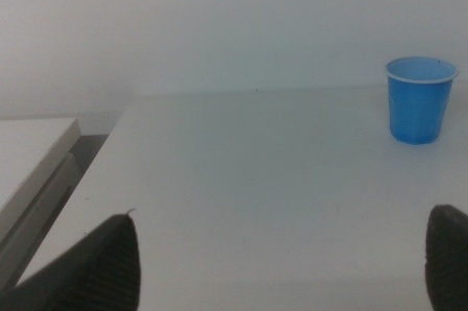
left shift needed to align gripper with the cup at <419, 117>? nope
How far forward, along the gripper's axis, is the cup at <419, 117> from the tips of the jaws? 34.6 centimetres
